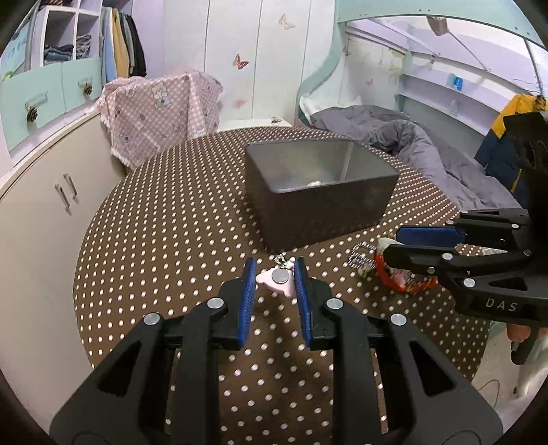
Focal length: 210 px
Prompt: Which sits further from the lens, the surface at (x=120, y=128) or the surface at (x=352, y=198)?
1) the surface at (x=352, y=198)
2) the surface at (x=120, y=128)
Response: 2

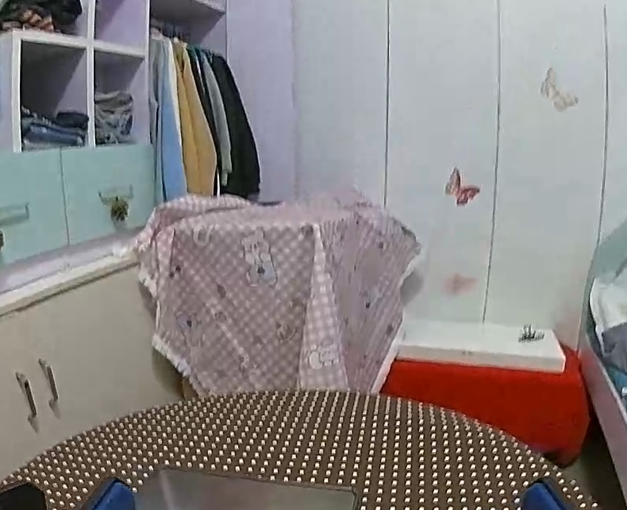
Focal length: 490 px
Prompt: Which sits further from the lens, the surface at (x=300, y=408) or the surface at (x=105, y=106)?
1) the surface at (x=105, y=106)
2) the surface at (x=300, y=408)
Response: 1

